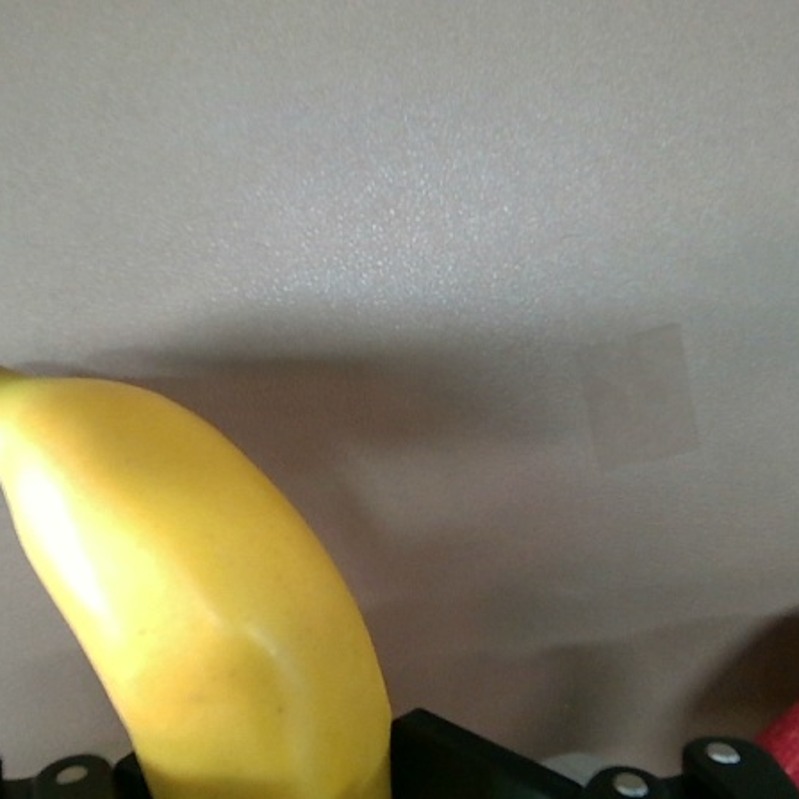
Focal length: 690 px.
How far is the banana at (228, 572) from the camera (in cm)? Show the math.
Physical size: about 3.8 cm
Opposite edges: (88, 655), (307, 526)
Size in the image = sqrt((307 - 88)^2 + (655 - 526)^2) = 254 px
Distance from the camera = focal length * physical size / size in the image = 690 * 3.8 / 254 = 10.3 cm
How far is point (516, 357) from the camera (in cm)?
15.1
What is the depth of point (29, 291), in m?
0.147
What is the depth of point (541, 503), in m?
0.157
